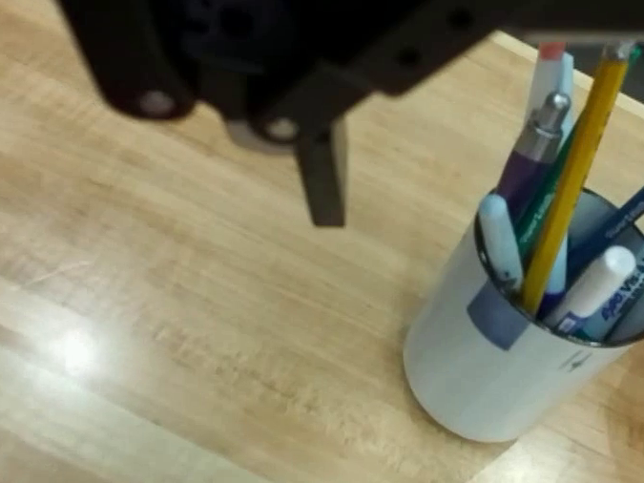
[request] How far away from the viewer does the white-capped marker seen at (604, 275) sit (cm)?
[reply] 22.4 cm.
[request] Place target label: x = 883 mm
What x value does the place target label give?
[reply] 883 mm
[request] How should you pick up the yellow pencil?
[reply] Grip its upper end and lift gently along its length
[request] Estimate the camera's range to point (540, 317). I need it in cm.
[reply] 25.6 cm.
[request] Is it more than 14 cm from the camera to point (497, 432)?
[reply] Yes.
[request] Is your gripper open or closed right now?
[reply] It looks closed
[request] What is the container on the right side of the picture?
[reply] A white cup
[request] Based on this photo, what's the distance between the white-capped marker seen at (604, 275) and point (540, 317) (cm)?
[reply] 3.9 cm.
